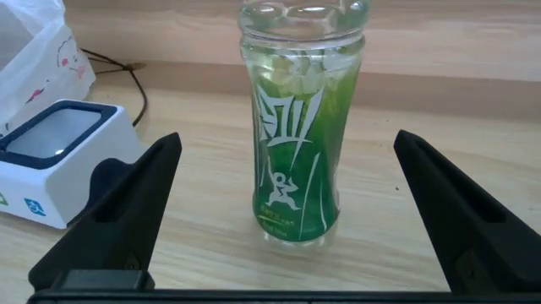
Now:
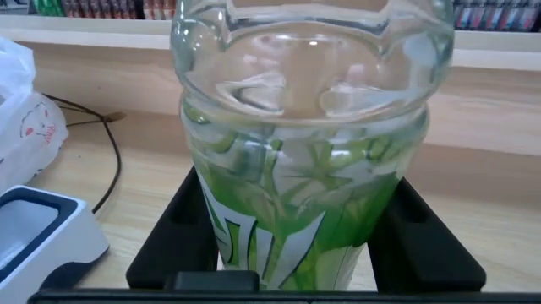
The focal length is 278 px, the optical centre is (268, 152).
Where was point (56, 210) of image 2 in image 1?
[99, 114]
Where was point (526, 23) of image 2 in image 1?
out of view
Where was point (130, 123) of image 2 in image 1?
[152, 70]
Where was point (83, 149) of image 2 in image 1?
[110, 90]
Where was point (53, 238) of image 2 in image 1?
[99, 133]
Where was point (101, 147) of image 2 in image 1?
[127, 89]
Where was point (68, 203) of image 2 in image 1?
[109, 108]
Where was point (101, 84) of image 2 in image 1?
[123, 35]
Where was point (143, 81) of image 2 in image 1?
[162, 29]
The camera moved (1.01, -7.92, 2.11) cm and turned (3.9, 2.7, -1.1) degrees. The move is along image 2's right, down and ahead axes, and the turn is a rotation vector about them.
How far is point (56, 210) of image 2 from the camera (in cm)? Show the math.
Match in image 1: (99, 114)
Lens distortion: small
Corrected for the turn = (99, 114) rotated by (-3.9, -2.7, 1.1) degrees = (82, 129)
Parallax in y = 129 - 210 = -81 px
Pixels from centre = 129 - 152 = -23 px
Depth = (focal length × move down - pixels from centre × move ahead) / parallax = (278 × (-7.92) - (-23) × 2.11) / (-81) = (-2201.76 - (-48.53)) / (-81) = -2153.23 / (-81) = 26.6 cm
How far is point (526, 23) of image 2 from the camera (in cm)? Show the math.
Match in image 1: out of view, so can't triangulate
Depth ≈ 138.1 cm
